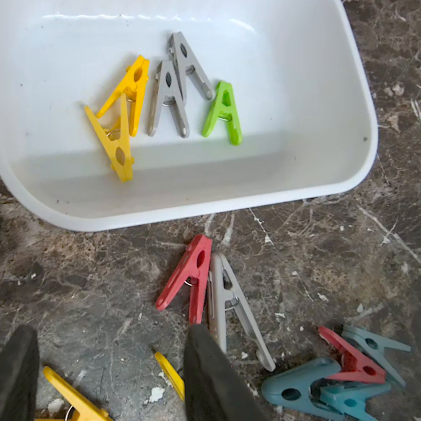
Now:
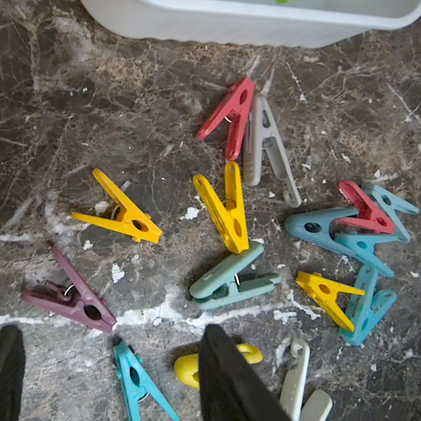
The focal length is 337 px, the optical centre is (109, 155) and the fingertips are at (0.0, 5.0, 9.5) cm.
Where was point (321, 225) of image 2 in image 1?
[300, 390]
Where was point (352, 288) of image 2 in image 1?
out of view
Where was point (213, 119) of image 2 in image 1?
[171, 286]
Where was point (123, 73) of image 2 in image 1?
[73, 250]
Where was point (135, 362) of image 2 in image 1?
out of view
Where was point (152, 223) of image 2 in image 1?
out of view
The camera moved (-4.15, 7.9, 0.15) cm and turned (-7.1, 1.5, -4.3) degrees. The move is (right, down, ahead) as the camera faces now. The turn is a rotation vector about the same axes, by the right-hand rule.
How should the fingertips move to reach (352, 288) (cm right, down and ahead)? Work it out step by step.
In image 1: out of view, so can't triangulate
Depth ≈ 24.6 cm
Right of the camera ≈ 17.8 cm
Down from the camera ≈ 9.1 cm
From the fingertips = (right, down, depth) - fingertips = (17.8, 9.1, 24.6) - (0.0, 5.0, 9.5) = (17.8, 4.1, 15.1) cm
Between the fingers? no
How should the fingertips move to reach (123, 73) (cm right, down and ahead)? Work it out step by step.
In image 1: (73, 250)
Lens distortion: small, but non-square pixels can throw off triangulation
Depth ≈ 22.2 cm
Right of the camera ≈ 0.9 cm
Down from the camera ≈ -5.0 cm
From the fingertips = (right, down, depth) - fingertips = (0.9, -5.0, 22.2) - (0.0, 5.0, 9.5) = (0.9, -10.0, 12.7) cm
Between the fingers? no
